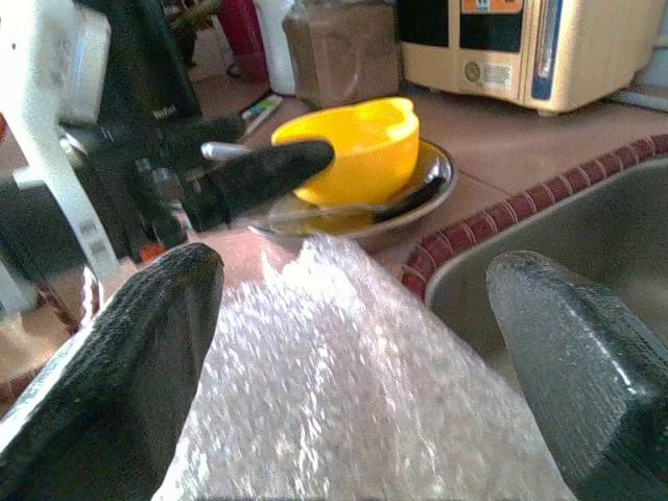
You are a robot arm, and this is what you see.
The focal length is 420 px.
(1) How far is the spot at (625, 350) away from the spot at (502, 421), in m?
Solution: About 0.087 m.
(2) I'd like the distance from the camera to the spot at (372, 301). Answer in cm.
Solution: About 19.3 cm.
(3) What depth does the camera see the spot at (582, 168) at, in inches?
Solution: About 12.6 in.
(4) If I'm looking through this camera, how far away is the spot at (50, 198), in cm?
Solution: About 16.0 cm.
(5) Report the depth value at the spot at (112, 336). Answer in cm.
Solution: About 6.2 cm.
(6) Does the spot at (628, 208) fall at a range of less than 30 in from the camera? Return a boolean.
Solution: True
